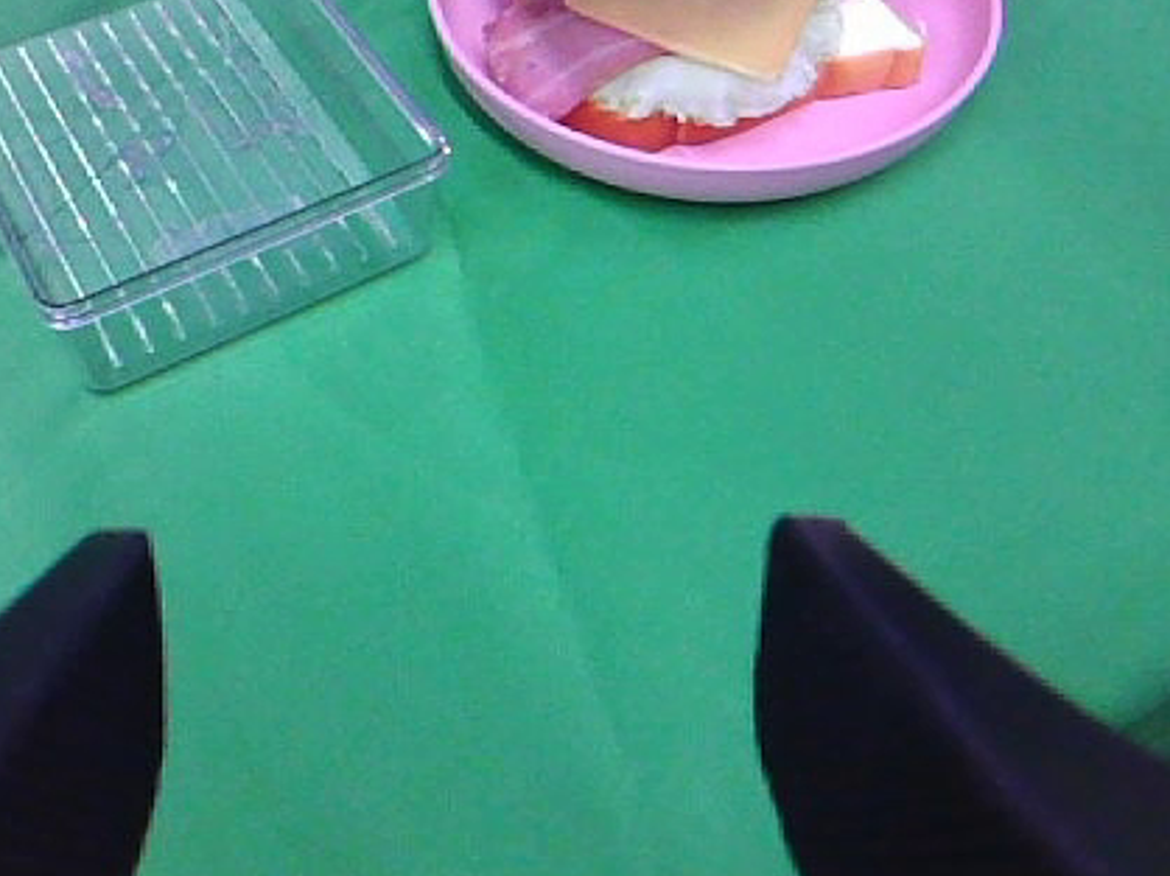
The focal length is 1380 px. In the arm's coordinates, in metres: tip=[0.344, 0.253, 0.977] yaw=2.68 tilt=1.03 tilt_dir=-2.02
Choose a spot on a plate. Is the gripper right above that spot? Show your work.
Plate: pixel (905, 110)
Spot straight below the gripper: below the image
Error right in the image ≈ 0.166 m
Error up in the image ≈ 0.300 m
Image right, in the arm's axes = (cos(yaw), sin(yaw)) = (cos(2.68), sin(2.68)) = (-0.895, 0.445)
Image up, in the arm's axes = (-sin(yaw), cos(yaw)) = (-0.445, -0.895)
Move = error right * image right + error up * image up = 0.166 * (-0.895, 0.445) + 0.300 * (-0.445, -0.895) = (-0.282, -0.195) m
New position = tip + move = (0.344, 0.253) + (-0.282, -0.195) = (0.062, 0.058) m
Length of the move = sqrt((-0.282)^2 + (-0.195)^2) = 0.343 m
Lined up (within 0.02 m)? 0.343 >= 0.02, so no
